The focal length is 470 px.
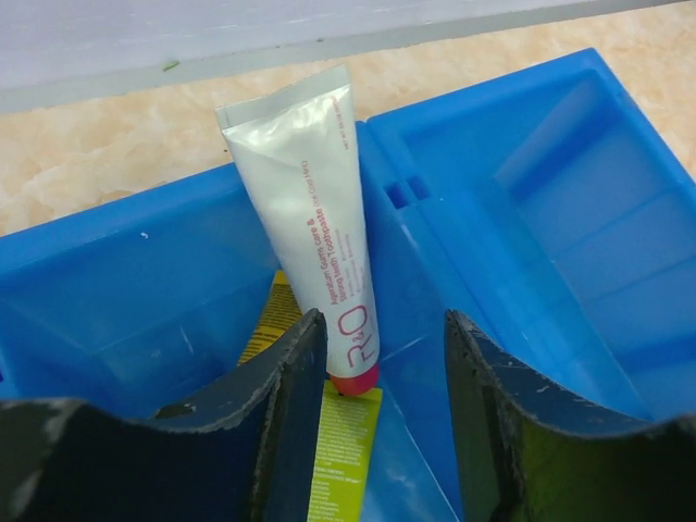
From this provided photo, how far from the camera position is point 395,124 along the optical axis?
0.198 meters

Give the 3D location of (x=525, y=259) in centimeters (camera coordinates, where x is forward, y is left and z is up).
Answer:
(31.9, -12.4, 0.1)

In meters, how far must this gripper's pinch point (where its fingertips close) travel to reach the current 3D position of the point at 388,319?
0.076

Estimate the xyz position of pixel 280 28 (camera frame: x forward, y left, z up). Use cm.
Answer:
(35.5, 5.0, 17.4)

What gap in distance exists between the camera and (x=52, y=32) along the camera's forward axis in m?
0.293

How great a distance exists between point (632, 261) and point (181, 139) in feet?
0.933

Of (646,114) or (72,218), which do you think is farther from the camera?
(646,114)

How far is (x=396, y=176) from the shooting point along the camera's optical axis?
0.189 meters

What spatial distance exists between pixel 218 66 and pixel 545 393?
0.336 meters

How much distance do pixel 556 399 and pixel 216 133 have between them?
0.918 feet

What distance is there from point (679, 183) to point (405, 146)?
5.85 inches

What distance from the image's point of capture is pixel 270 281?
0.275m

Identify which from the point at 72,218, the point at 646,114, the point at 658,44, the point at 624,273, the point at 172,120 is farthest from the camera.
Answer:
the point at 658,44

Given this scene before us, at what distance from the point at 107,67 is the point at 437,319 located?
0.284m

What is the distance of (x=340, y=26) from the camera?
0.376 metres

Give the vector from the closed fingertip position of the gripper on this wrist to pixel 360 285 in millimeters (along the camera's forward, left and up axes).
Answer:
(57, 6, 9)

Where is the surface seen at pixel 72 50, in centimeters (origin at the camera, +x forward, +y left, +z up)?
(30.7, 17.3, 13.2)

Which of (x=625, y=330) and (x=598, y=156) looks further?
(x=625, y=330)

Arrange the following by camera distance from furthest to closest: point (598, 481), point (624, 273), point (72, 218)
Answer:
point (624, 273)
point (72, 218)
point (598, 481)

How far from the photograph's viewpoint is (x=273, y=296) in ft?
0.859

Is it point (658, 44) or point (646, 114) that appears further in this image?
point (658, 44)

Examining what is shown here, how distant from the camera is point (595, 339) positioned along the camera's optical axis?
1.007 ft

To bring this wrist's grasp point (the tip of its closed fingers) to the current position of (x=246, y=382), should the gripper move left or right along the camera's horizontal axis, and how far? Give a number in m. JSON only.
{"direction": "left", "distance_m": 0.031}

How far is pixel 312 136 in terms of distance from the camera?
6.45 inches

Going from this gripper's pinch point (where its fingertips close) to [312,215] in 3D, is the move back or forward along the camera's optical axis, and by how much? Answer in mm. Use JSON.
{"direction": "forward", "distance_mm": 30}

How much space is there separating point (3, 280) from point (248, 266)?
11.1 centimetres

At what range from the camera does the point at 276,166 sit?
0.165 metres
